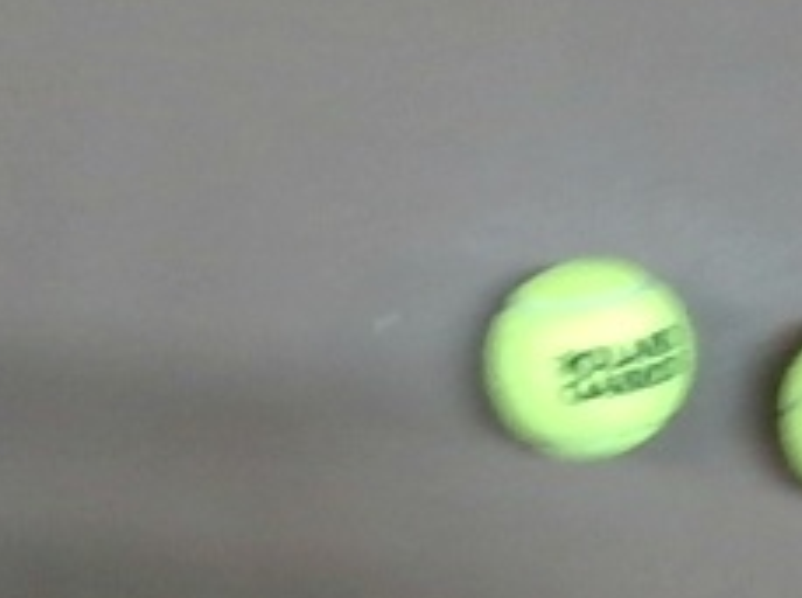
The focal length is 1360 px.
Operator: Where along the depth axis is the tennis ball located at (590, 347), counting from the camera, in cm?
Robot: 43.9 cm
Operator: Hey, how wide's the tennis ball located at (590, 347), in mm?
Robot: 70 mm
